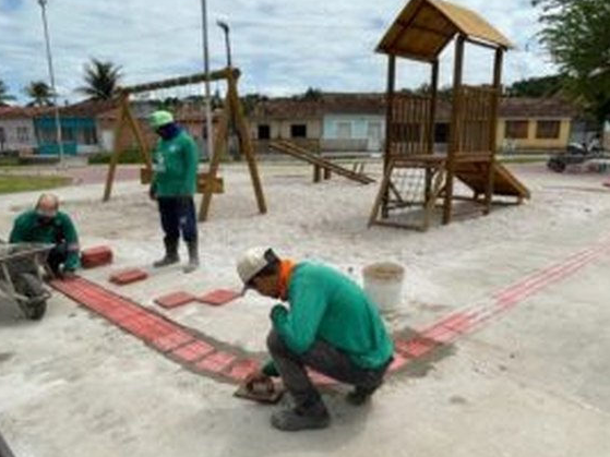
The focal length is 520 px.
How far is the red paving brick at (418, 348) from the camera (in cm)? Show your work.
Edge pixels: (397, 353), (439, 342)
Real size ≈ 27.5 cm
Apparent size = √((439 − 397)² + (353 − 342)²) = 43 px
Distance = focal length × real size / apparent size = 520 × 27.5 / 43 = 332.6 cm
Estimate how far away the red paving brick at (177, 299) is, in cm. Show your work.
Edge pixels: (157, 305), (193, 295)
Real size ≈ 29.9 cm
Apparent size = √((193 − 157)² + (305 − 295)²) = 37 px
Distance = focal length × real size / apparent size = 520 × 29.9 / 37 = 420.2 cm
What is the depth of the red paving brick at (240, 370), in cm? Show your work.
Edge pixels: (229, 379), (260, 362)
Real size ≈ 20.7 cm
Apparent size = √((260 − 229)² + (379 − 362)²) = 35 px
Distance = focal length × real size / apparent size = 520 × 20.7 / 35 = 307.5 cm
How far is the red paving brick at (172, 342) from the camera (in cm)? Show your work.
Edge pixels: (154, 348), (189, 334)
Real size ≈ 24.9 cm
Apparent size = √((189 − 154)² + (348 − 334)²) = 38 px
Distance = focal length × real size / apparent size = 520 × 24.9 / 38 = 340.7 cm
